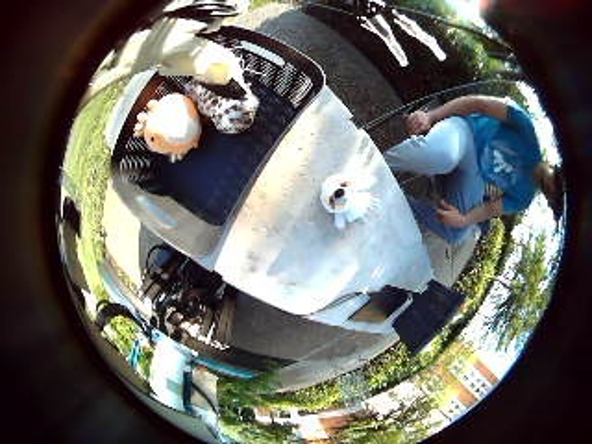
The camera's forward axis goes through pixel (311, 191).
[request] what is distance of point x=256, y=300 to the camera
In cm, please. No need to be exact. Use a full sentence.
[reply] The depth of point x=256, y=300 is 96 cm.
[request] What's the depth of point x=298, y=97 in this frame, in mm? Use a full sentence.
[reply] From where the picture was taken, point x=298, y=97 is about 249 mm away.
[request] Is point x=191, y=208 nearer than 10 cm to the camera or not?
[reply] no
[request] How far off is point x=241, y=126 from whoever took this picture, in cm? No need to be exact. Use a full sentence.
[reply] From the viewpoint of this photo, point x=241, y=126 is 22 cm away.
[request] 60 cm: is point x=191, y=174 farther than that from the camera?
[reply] no
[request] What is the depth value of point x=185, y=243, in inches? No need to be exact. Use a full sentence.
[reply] Point x=185, y=243 has a depth from the camera of 7 in.
